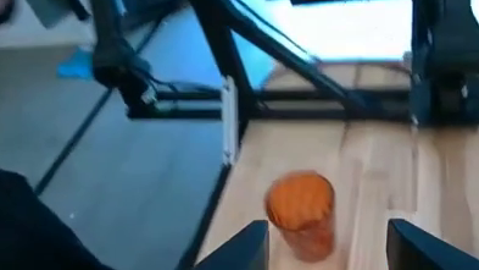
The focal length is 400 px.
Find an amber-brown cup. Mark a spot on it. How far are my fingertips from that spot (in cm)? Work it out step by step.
Where the fingertips would meet: pixel (333, 236), depth ≈ 10.9 cm
Amber-brown cup: pixel (300, 196), depth ≈ 51.8 cm
Forward = object depth - fingertip depth = 51.8 - 10.9 = 40.9 cm
Right of the fingertips ≈ -0.3 cm
Down from the fingertips ≈ 1.7 cm
Distance = sqrt(forward^2 + right^2 + down^2) = sqrt(40.9^2 + (-0.3)^2 + 1.7^2) = 40.9 cm
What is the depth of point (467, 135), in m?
0.656
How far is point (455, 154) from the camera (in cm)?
63.7
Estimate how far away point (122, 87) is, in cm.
79.3
